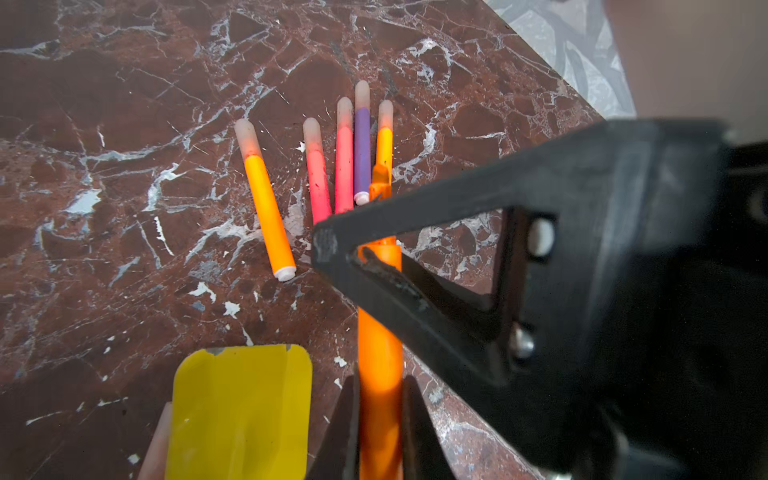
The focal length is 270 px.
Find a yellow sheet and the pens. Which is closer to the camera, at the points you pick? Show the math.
Yellow sheet: pixel (241, 415), depth ≈ 15.4 cm
Pens: pixel (266, 208), depth ≈ 20.4 cm
Comparison: 15.4 < 20.4
Closer to the camera: yellow sheet
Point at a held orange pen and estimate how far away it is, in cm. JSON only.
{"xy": [380, 353], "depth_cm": 8.1}
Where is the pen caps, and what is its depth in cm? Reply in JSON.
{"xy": [247, 137], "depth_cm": 22.3}
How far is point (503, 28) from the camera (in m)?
0.424
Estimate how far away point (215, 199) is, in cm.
21.0
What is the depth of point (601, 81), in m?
0.436
